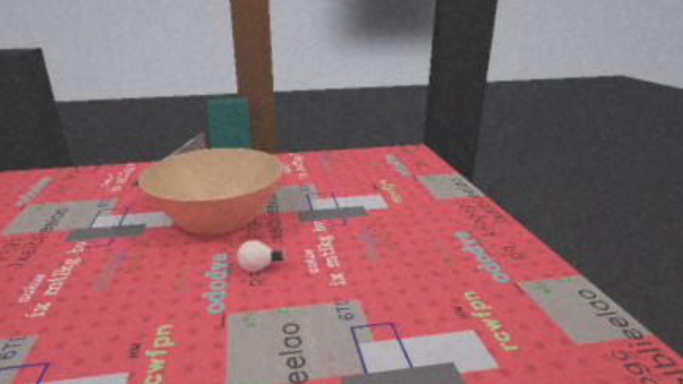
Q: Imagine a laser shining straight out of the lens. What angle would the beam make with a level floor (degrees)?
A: 24 degrees
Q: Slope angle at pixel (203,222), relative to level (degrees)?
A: 56 degrees
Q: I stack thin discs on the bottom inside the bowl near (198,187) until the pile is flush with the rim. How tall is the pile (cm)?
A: 5.8 centimetres
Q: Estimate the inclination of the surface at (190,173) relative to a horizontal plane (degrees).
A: 59 degrees
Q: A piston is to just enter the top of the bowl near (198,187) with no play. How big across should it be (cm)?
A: 17.3 centimetres
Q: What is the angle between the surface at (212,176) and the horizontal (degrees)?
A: 57 degrees
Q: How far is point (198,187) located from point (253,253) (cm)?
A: 21.3 centimetres
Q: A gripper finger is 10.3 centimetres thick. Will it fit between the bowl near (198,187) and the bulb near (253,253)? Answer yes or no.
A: No
